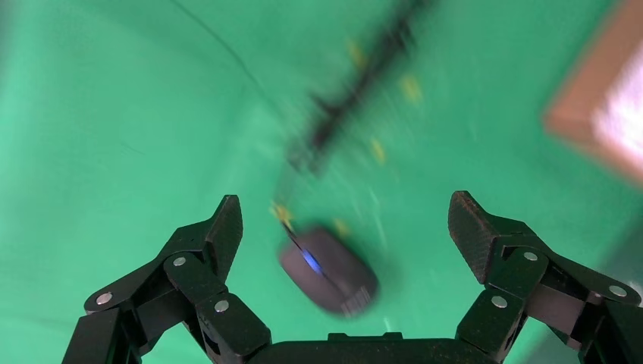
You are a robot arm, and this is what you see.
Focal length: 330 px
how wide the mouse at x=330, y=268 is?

63 mm

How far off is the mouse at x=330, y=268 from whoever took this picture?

319 mm

